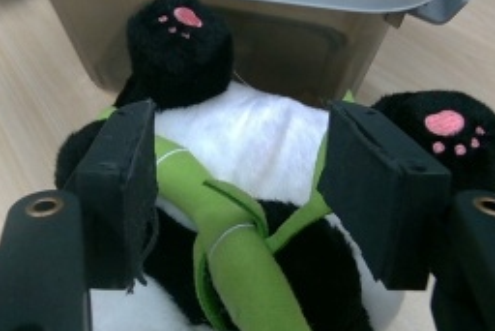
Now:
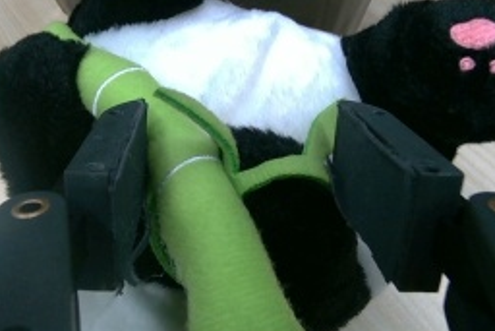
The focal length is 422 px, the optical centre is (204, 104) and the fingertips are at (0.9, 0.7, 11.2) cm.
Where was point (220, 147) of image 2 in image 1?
[253, 219]
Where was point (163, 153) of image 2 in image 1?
[211, 221]
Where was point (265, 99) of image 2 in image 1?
[284, 174]
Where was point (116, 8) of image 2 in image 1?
[160, 97]
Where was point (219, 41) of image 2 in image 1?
[244, 125]
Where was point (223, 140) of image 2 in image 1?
[255, 215]
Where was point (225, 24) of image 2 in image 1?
[247, 109]
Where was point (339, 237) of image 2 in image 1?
[347, 284]
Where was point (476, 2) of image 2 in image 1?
[445, 96]
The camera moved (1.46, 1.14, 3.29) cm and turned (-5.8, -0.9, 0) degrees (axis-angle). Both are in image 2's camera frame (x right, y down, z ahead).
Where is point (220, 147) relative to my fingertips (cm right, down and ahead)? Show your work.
Same point in image 1: (253, 219)
Lens distortion: small
With the camera's turn undone = (253, 219) rotated by (5.8, 0.9, 0) degrees = (259, 174)
Disparity in x = 259 - 220 = 39 px
Pixels from centre = 259 - 204 = 55 px
Depth = (focal length × move right - pixels from centre × move ahead) / disparity = (422 × 1.46 - 55 × 3.29) / 39 = (616.12 - 180.95) / 39 = 435.17 / 39 = 11.2 cm
Right of the camera = (x - centre x) × depth / focal length = (220 - 204) × 11.2 / 422 = 0.4 cm
Down from the camera = (y - centre y) × depth / focal length = (147 - 104) × 11.2 / 422 = 1.1 cm
From the fingertips = (right, down, depth) - fingertips = (0.4, 1.1, 11.2) - (0.9, 0.7, 11.2) = (-0.5, 0.4, 0.0) cm
If I closed now, would that point be between the fingertips? yes
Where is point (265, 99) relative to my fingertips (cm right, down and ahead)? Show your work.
Same point in image 1: (284, 174)
Lens distortion: small
With the camera's turn undone = (284, 174) rotated by (5.8, 0.9, 0) degrees = (290, 131)
Disparity in y = 131 - 99 = 32 px
Pixels from centre = 131 - 104 = 27 px
Depth = (focal length × move down - pixels from centre × move ahead) / disparity = (422 × 1.14 - 27 × 3.29) / 32 = (481.08 - 88.83) / 32 = 392.25 / 32 = 12.3 cm
Right of the camera = (x - centre x) × depth / focal length = (265 - 204) × 12.3 / 422 = 1.8 cm
Down from the camera = (y - centre y) × depth / focal length = (99 - 104) × 12.3 / 422 = -0.1 cm
From the fingertips = (right, down, depth) - fingertips = (1.8, -0.1, 12.3) - (0.9, 0.7, 11.2) = (0.9, -0.8, 1.1) cm
If I closed now, would that point be between the fingertips? maybe
